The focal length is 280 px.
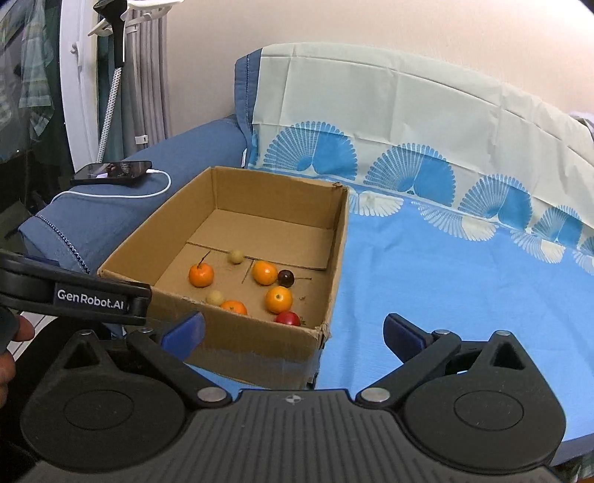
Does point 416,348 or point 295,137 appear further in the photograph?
point 295,137

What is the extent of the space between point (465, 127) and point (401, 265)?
0.466 metres

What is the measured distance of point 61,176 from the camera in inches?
36.79

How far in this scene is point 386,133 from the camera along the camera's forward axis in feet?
2.251

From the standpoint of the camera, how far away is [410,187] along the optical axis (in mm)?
732

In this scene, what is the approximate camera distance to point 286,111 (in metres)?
0.723

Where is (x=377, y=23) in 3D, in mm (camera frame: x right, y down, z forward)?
(263, -720, 638)

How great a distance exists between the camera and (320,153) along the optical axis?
753 mm

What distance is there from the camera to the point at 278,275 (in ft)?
1.392

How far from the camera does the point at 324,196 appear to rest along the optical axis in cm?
52.3

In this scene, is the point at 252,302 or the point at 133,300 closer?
the point at 133,300

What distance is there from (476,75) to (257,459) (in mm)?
904

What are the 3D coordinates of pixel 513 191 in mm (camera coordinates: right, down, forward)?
(661, -175, 633)

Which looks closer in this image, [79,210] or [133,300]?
[133,300]

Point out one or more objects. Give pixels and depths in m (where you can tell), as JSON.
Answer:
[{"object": "phone", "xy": [113, 172], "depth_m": 0.405}, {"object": "red fruit", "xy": [288, 318]}, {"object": "sheet", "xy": [446, 279], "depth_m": 0.499}, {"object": "dark cherry", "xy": [286, 278], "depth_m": 0.419}, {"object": "open cardboard box", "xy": [260, 342], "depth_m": 0.268}]

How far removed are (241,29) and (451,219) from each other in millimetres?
945

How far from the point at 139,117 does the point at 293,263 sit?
774mm

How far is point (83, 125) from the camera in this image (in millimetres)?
816
